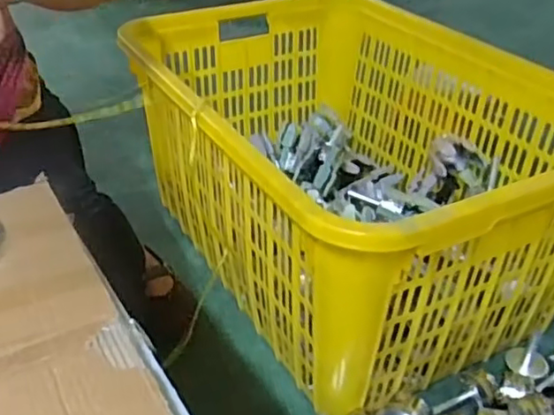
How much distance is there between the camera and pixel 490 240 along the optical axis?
884mm

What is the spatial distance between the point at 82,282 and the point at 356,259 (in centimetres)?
31.1

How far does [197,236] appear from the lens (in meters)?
1.233

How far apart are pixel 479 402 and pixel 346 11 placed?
3.037ft

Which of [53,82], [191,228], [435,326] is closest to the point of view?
[435,326]

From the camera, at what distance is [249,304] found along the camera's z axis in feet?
3.544

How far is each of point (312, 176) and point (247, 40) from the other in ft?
1.144

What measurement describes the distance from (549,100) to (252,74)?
657 mm

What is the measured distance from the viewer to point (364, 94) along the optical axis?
1557 mm

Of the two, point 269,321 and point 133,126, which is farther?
point 133,126

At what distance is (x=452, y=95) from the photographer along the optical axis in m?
1.316

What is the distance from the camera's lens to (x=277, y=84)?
1551 mm

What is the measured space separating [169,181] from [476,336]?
656mm

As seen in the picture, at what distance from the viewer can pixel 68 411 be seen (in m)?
0.463

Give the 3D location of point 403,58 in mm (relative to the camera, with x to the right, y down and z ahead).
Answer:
(282, -335, 1422)

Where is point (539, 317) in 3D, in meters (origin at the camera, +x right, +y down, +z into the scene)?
(0.458, 0.192, 1.138)

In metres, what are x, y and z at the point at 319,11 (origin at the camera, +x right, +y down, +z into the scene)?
(0.099, -0.467, 1.488)

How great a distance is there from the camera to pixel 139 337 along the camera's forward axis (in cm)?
53.5

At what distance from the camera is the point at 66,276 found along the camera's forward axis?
58.4 centimetres

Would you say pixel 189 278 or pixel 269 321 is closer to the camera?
pixel 269 321

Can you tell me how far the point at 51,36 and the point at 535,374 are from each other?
6.554ft

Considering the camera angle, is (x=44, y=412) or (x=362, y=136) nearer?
(x=44, y=412)

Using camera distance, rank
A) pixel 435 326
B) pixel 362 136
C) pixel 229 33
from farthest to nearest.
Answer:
pixel 362 136 > pixel 229 33 > pixel 435 326
